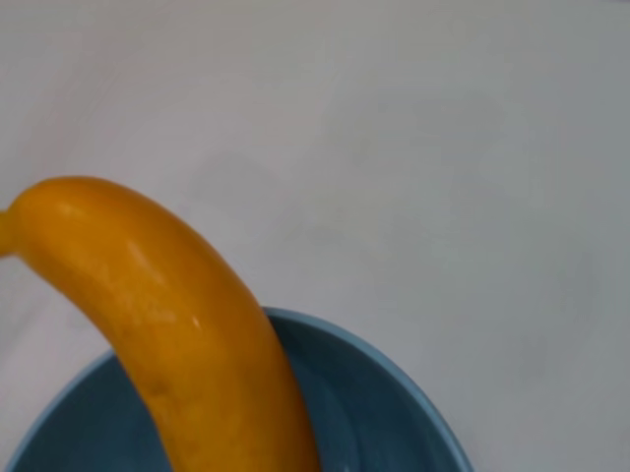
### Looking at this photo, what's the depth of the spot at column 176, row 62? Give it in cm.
43.1 cm

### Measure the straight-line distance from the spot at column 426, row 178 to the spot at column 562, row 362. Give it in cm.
12.3 cm

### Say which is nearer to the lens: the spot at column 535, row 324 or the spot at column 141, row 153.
the spot at column 535, row 324

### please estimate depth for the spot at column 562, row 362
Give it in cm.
28.8 cm

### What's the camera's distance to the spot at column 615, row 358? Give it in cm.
28.3 cm

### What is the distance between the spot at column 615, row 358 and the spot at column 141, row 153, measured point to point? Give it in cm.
30.5 cm

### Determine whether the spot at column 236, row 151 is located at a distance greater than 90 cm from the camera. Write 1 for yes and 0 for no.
0

